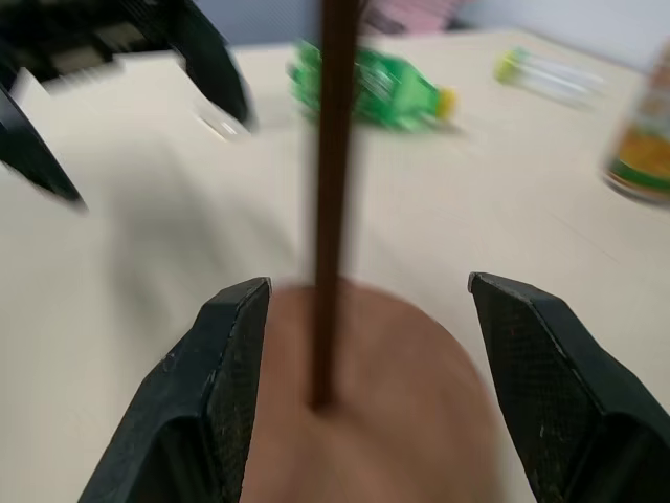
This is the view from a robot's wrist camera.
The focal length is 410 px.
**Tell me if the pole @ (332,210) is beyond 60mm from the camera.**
yep

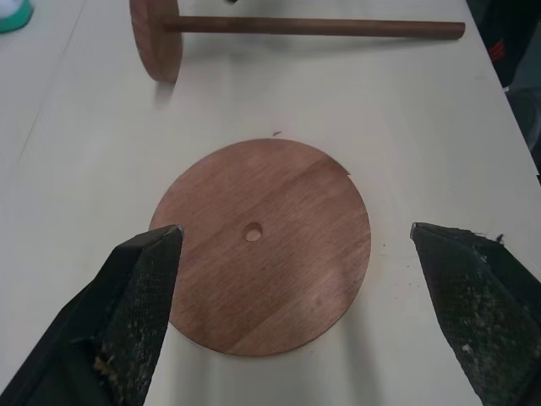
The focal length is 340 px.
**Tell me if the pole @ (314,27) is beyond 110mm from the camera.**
yep

